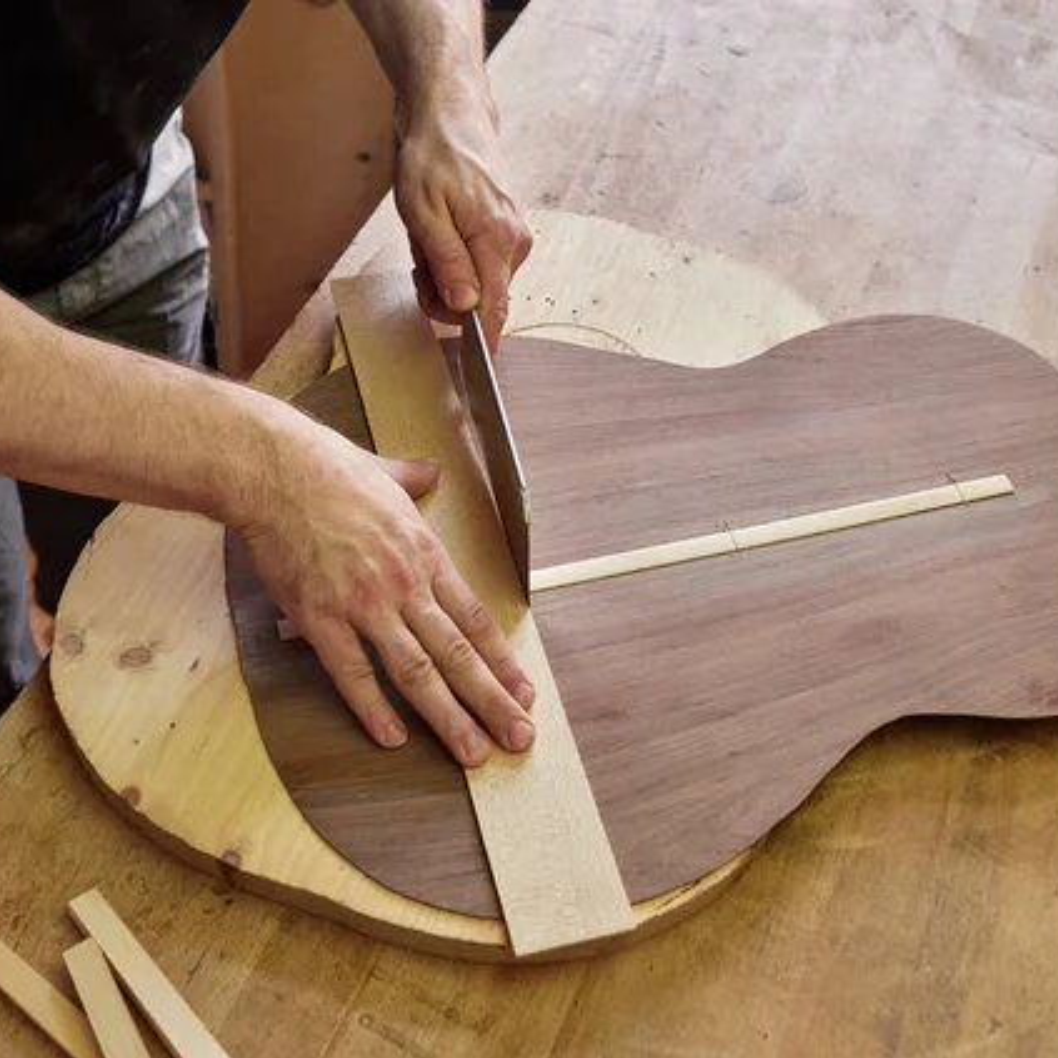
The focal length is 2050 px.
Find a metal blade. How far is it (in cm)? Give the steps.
Pixel: (496, 446)
Edges: (468, 316), (529, 596)
Size in the image = sqrt((529 - 468)^2 + (596 - 316)^2) = 287 px
True size: about 13.5 cm
Distance = focal length * true size / size in the image = 2050 * 13.5 / 287 = 96.4 cm
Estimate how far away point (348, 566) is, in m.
0.900
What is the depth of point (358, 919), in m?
0.860
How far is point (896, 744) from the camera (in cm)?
94.3
